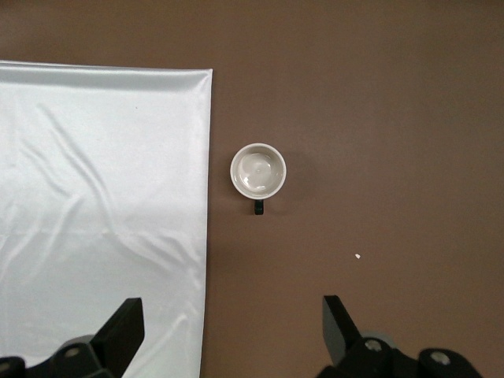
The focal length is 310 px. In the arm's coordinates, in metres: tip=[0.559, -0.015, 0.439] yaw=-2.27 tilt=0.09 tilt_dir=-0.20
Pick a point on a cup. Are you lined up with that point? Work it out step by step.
Cup: at (257, 171)
Going straight down, the gripper lands at: (255, 212)
Error right in the picture ≈ 0.006 m
Error up in the picture ≈ 0.080 m
Picture right, in the arm's axes = (cos(yaw), sin(yaw)) = (cos(-2.27), sin(-2.27)) = (-0.644, -0.765)
Picture up, in the arm's axes = (-sin(yaw), cos(yaw)) = (0.765, -0.644)
Move = error right · picture right + error up · picture up = 0.006 · (-0.644, -0.765) + 0.080 · (0.765, -0.644) = (0.057, -0.056) m
Goal = tip + move = (0.559, -0.015) + (0.057, -0.056) = (0.616, -0.071) m
Distance to move = √(0.057² + (-0.056)²) = 0.080 m
Lined up (within 0.02 m)? 0.080 ≥ 0.02, so no
